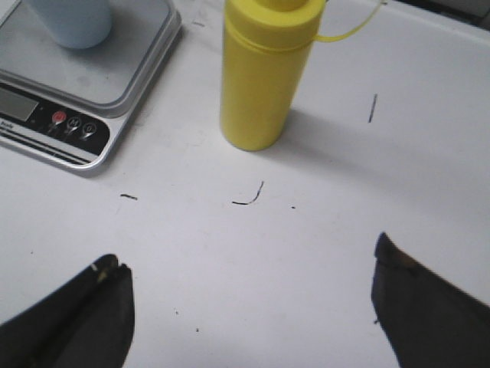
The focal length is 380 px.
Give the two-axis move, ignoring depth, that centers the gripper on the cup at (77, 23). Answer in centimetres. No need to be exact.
14 cm left, 8 cm up
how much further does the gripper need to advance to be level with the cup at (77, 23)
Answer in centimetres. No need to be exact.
~24 cm
